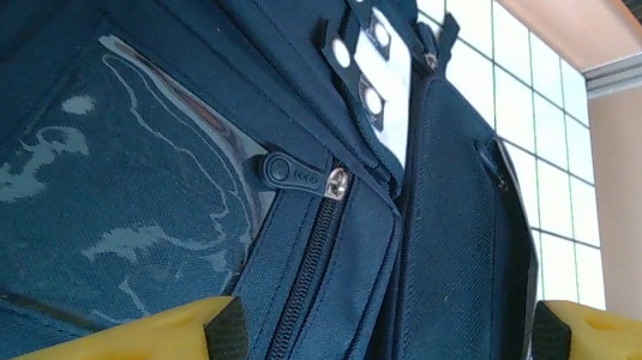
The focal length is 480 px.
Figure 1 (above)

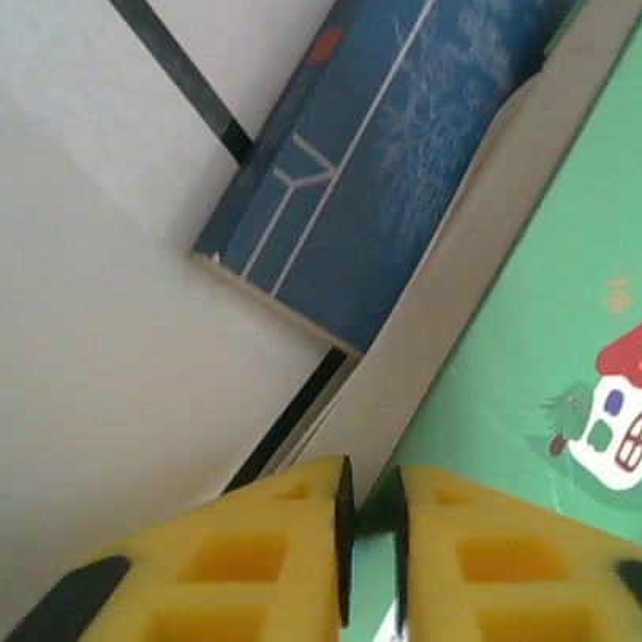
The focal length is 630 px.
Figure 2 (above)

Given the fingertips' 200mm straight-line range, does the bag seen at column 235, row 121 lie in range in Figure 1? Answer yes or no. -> Yes
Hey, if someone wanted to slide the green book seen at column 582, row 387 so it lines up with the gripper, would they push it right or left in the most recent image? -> Left
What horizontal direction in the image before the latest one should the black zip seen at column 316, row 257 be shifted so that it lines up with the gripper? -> Right
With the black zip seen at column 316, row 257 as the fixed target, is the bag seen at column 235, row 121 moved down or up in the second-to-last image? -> Down
